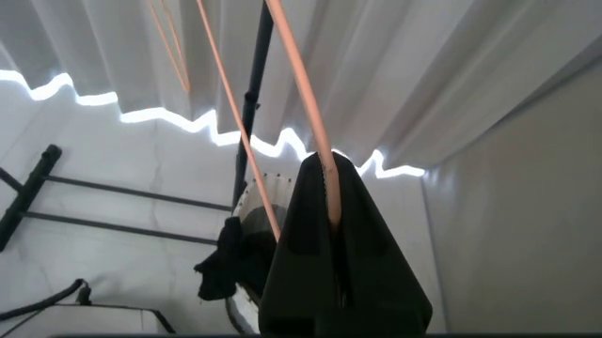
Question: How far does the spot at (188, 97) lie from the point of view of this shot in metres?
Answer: It's about 1.203 metres away.

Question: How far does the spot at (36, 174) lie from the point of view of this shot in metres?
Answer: It's about 1.067 metres away.

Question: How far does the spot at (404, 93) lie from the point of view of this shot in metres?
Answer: It's about 1.062 metres away.

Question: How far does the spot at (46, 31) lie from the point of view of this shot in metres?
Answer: It's about 1.027 metres away.

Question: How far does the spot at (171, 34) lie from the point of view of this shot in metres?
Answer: It's about 0.995 metres away.

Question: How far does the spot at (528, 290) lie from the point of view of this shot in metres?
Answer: It's about 0.936 metres away.

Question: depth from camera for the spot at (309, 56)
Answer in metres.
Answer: Looks like 1.002 metres.

